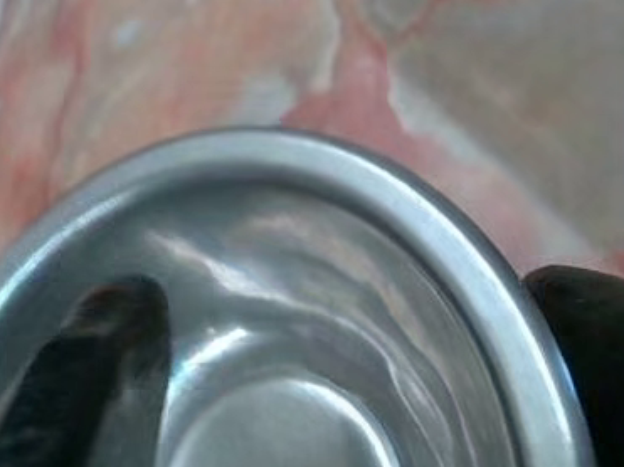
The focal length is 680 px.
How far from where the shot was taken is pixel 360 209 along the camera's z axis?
9.8 cm

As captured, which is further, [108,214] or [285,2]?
[285,2]

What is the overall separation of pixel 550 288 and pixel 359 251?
29mm

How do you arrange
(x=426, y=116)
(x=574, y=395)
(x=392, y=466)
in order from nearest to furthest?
(x=574, y=395)
(x=392, y=466)
(x=426, y=116)

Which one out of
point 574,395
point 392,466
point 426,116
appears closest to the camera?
point 574,395

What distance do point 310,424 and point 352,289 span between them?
1.14 inches

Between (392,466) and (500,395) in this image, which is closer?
(500,395)

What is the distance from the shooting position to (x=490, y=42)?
0.155 metres

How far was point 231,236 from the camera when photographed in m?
0.122

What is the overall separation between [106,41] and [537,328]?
0.610 ft

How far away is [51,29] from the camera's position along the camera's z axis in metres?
0.239

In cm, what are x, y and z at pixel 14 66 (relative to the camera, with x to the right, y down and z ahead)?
(-10.9, -6.1, 24.1)

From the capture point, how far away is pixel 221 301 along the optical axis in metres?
0.131

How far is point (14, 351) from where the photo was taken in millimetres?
120

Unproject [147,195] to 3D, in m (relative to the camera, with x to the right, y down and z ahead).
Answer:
(-0.030, -0.007, 0.119)

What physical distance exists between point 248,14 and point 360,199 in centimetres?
11.5

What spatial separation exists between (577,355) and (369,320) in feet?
0.136

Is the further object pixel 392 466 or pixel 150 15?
pixel 150 15

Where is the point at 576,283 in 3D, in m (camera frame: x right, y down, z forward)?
(0.035, 0.007, 0.093)

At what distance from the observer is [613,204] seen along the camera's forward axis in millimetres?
128

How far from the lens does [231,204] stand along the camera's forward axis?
0.383 ft

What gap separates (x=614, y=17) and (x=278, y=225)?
0.086 metres

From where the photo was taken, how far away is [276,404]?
131 millimetres
